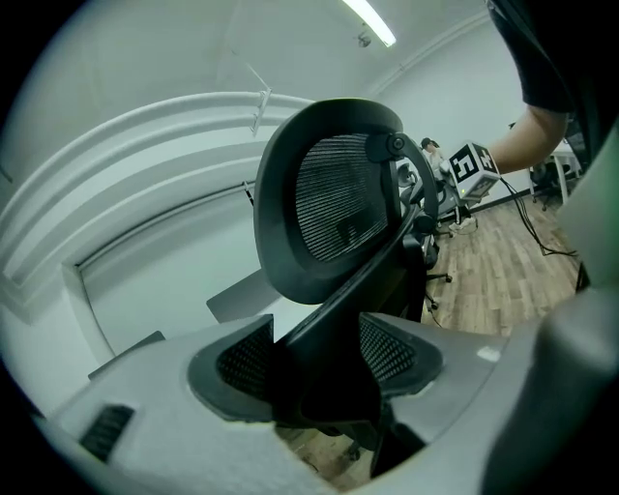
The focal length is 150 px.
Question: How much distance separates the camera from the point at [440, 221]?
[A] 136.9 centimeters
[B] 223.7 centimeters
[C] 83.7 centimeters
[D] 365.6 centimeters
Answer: B

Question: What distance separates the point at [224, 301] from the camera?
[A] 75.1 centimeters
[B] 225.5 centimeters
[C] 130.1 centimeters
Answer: A

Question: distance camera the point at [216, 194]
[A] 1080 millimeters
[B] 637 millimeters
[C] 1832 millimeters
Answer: A

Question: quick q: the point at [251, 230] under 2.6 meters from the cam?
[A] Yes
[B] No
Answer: A

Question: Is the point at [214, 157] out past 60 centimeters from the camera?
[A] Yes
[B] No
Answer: A

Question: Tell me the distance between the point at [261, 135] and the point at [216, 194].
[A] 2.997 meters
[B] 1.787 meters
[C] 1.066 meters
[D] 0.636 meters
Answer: D

